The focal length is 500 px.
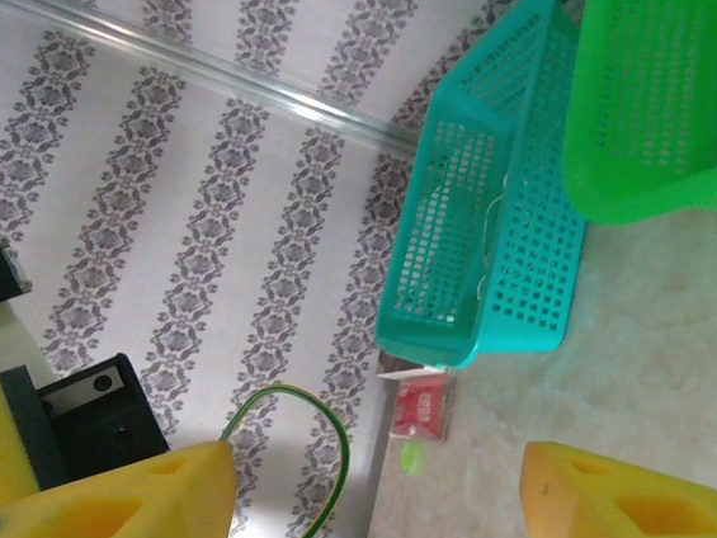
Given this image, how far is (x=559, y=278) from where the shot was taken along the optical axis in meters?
0.429

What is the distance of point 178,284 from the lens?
0.759 metres

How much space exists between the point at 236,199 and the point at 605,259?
56.8 centimetres

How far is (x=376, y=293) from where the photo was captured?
0.850 metres

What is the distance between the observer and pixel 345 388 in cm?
81.1

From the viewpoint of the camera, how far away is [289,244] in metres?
0.819

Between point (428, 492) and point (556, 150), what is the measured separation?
0.416m

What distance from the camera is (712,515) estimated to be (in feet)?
0.204

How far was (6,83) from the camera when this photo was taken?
72.7 centimetres

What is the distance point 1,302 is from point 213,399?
0.602 metres

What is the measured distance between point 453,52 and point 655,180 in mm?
403

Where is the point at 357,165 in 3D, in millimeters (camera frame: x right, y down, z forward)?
(-2, -179, 872)

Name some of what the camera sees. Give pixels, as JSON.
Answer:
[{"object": "thin yellow-green cable", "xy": [342, 440]}]

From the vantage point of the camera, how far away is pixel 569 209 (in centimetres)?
43.1

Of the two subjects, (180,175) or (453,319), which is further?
(180,175)

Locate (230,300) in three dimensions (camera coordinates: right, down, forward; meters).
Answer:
(-0.198, 0.048, 0.779)

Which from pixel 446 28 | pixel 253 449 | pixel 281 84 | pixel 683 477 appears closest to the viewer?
pixel 683 477

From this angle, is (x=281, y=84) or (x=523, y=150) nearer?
(x=523, y=150)
